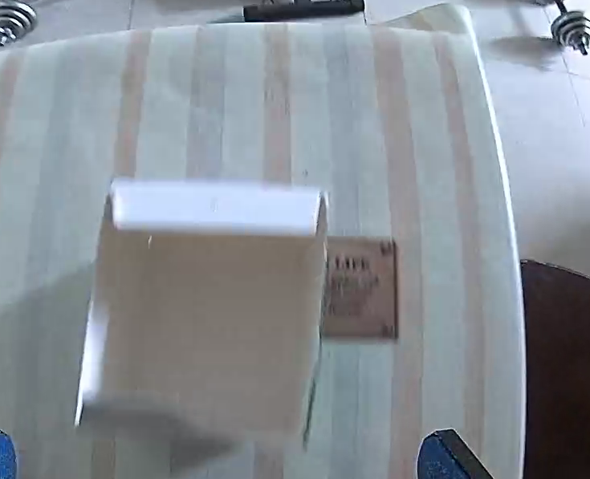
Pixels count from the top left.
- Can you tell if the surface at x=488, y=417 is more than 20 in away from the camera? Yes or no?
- No.
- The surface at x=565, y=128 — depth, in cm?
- 111.8 cm.
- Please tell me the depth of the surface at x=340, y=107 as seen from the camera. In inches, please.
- 10.2 in.
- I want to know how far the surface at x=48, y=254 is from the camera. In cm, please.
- 22.4 cm.
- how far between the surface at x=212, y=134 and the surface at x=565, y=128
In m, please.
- 1.170 m.
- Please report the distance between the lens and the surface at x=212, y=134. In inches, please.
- 9.8 in.
